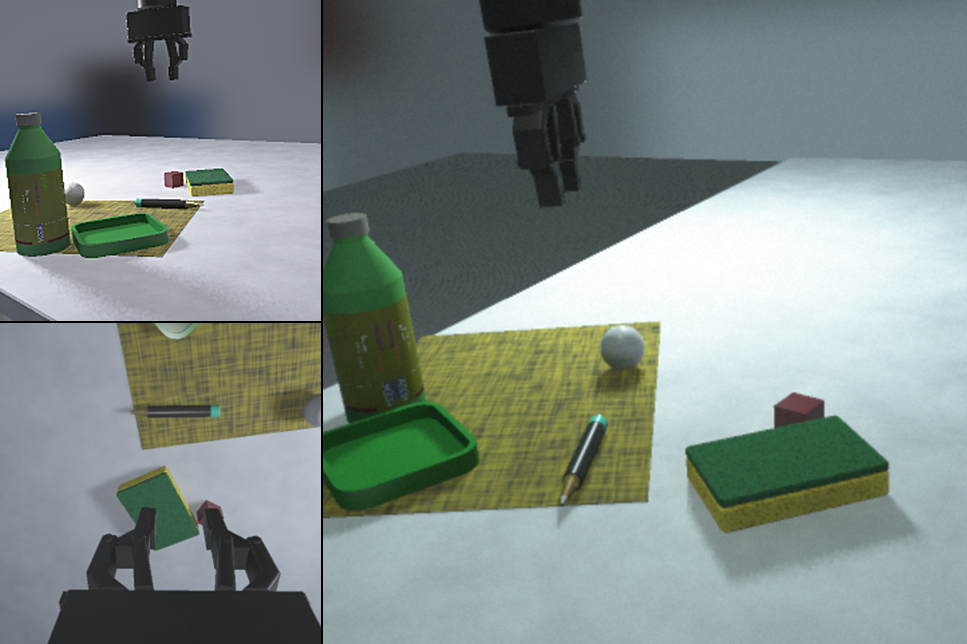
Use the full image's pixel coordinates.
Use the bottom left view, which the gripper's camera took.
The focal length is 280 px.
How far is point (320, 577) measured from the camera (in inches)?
19.37

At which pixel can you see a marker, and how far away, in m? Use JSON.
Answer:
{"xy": [177, 412], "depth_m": 0.324}

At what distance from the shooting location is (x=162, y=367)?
311 millimetres

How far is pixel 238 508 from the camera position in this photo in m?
0.42

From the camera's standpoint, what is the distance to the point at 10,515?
42.6 centimetres

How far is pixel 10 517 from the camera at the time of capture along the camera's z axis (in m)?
0.43

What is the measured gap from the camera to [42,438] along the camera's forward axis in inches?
14.21

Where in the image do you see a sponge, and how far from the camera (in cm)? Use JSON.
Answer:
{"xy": [167, 503], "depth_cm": 38.2}

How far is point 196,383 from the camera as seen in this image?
319 mm
